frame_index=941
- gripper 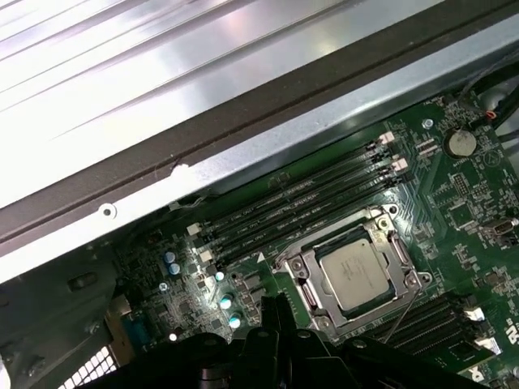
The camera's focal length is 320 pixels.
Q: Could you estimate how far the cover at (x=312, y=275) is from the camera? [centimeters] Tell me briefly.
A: The cover at (x=312, y=275) sits about 22.7 cm away.
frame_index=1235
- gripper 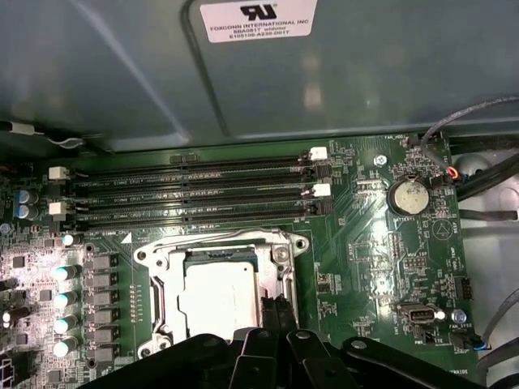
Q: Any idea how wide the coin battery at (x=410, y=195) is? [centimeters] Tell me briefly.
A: roughly 2.4 cm
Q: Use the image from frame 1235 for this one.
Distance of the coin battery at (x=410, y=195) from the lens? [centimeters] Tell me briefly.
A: About 18.5 cm from the camera.
